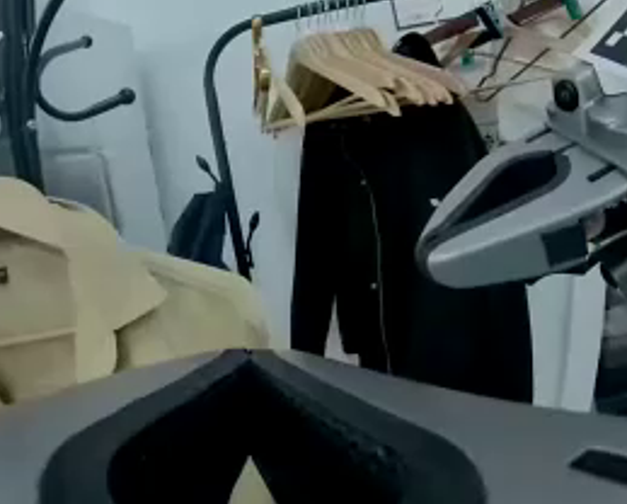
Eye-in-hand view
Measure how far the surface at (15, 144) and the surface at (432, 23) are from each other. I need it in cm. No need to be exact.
Just about 84cm.
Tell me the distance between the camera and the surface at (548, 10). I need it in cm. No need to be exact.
The depth is 52cm.
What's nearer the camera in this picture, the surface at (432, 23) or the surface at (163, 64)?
The surface at (432, 23) is closer.
